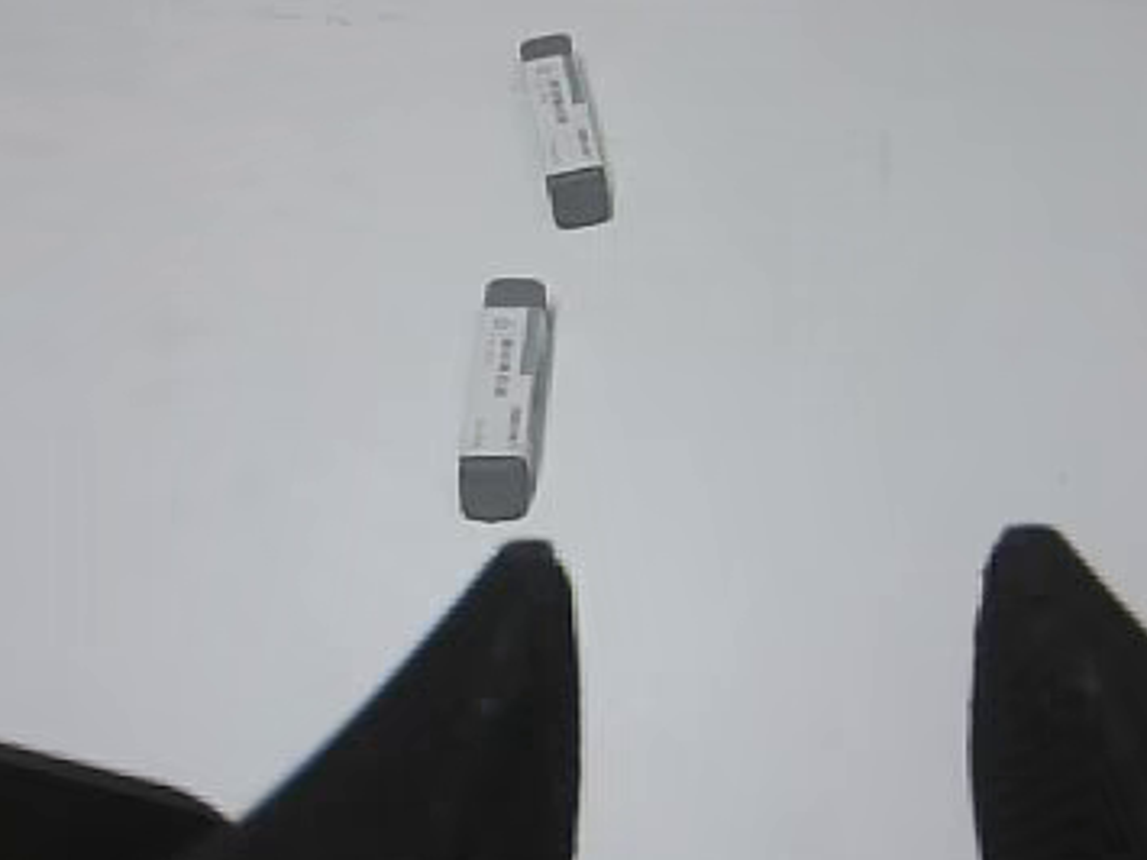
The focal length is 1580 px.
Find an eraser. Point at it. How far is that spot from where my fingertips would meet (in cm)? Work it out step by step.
Where the fingertips would meet: pixel (782, 662), depth ≈ 12.1 cm
Eraser: pixel (515, 337), depth ≈ 38.1 cm
Ahead = object depth - fingertip depth = 38.1 - 12.1 = 26.0 cm
Right of the fingertips ≈ -6.7 cm
Down from the fingertips ≈ -2.3 cm
Distance = √(ahead² + right² + down²) = √(26.0² + (-6.7)² + (-2.3)²) = 26.9 cm
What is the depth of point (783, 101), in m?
0.43
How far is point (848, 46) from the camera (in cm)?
44.5
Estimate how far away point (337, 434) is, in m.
0.38
